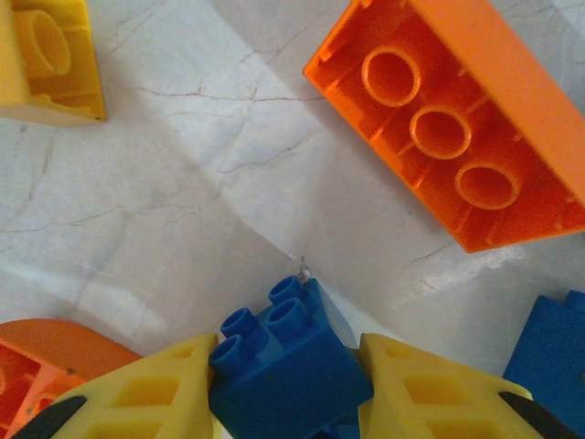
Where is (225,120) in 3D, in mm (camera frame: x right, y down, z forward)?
(-17, -27, 98)

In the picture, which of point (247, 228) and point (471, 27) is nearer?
point (471, 27)

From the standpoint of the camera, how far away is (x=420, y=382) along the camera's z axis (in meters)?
0.07

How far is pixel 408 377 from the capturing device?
69 mm

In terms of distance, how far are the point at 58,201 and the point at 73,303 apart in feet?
0.10

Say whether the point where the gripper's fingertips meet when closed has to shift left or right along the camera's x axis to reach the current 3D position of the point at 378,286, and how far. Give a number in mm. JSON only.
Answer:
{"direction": "right", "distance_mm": 26}

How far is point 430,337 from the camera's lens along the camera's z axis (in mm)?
107

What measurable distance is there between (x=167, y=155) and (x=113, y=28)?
35mm

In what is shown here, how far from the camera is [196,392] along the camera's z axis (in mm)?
64

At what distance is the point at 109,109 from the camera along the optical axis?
0.10 metres

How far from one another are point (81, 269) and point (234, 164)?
2.15 inches

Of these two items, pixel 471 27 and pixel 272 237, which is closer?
pixel 471 27

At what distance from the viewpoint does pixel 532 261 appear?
0.10 meters

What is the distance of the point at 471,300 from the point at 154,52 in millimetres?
114

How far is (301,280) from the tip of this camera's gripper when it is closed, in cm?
2.2

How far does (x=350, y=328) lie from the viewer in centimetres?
10.3

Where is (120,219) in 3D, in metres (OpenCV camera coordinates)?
(-0.048, 0.000, 0.102)

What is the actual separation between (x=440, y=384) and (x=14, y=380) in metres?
0.10

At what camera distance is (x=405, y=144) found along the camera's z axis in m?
0.09

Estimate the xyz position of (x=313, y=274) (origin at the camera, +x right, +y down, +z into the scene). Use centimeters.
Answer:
(0.7, 1.6, 10.4)

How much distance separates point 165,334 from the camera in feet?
0.35

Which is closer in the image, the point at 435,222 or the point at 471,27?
the point at 471,27

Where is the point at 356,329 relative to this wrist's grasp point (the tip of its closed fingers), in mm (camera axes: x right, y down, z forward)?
(20, -3, 14)

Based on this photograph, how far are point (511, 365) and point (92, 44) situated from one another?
0.15 meters
